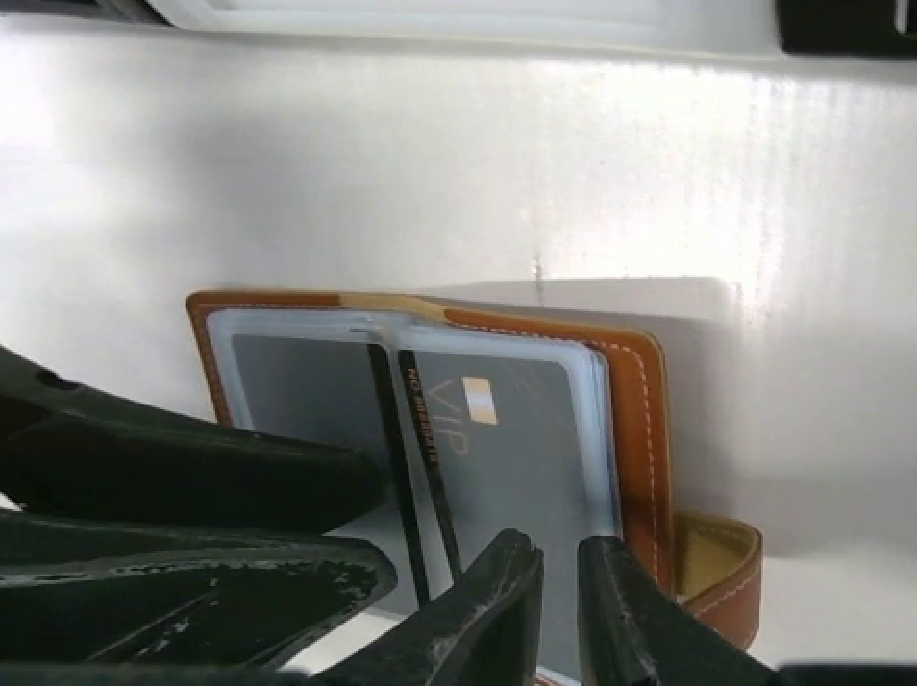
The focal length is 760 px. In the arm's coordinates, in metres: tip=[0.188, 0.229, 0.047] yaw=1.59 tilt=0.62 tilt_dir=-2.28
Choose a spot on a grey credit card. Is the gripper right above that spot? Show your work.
Grey credit card: pixel (504, 433)
Going straight down, the gripper lands at: (598, 504)
Offset right in the image ≈ -0.025 m
Offset up in the image ≈ 0.010 m
Image right, in the arm's axes = (cos(yaw), sin(yaw)) = (cos(1.59), sin(1.59)) = (-0.019, 1.000)
Image up, in the arm's axes = (-sin(yaw), cos(yaw)) = (-1.000, -0.019)
Move = offset right · image right + offset up · image up = -0.025 · (-0.019, 1.000) + 0.010 · (-1.000, -0.019) = (-0.010, -0.025) m
Target = tip + move = (0.188, 0.229) + (-0.010, -0.025) = (0.178, 0.204) m
Distance to move = √((-0.010)² + (-0.025)²) = 0.027 m
Lined up (within 0.02 m)? 0.027 ≥ 0.02, so no
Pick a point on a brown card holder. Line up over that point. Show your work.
Brown card holder: pixel (704, 562)
Going straight down, the gripper lands at: (598, 504)
Offset right in the image ≈ 0.023 m
Offset up in the image ≈ -0.010 m
Image right, in the arm's axes = (cos(yaw), sin(yaw)) = (cos(1.59), sin(1.59)) = (-0.019, 1.000)
Image up, in the arm's axes = (-sin(yaw), cos(yaw)) = (-1.000, -0.019)
Move = offset right · image right + offset up · image up = 0.023 · (-0.019, 1.000) + (-0.010) · (-1.000, -0.019) = (0.010, 0.023) m
Target = tip + move = (0.188, 0.229) + (0.010, 0.023) = (0.198, 0.252) m
Distance to move = √(0.010² + 0.023²) = 0.025 m
Already lined up (within 0.02 m)? 0.025 ≥ 0.02, so no
